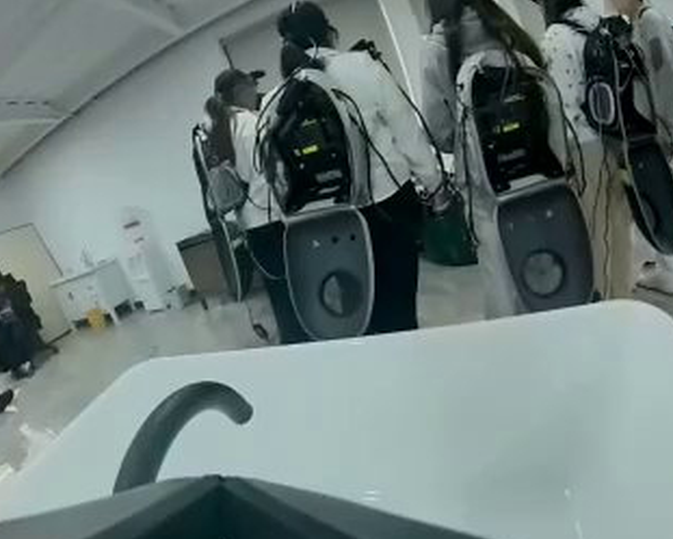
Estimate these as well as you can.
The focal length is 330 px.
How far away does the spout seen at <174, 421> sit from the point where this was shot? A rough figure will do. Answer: about 17 centimetres
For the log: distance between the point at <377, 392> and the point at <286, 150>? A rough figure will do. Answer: about 78 centimetres
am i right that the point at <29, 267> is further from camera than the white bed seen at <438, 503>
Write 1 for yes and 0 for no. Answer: I can't find the white bed in this picture.
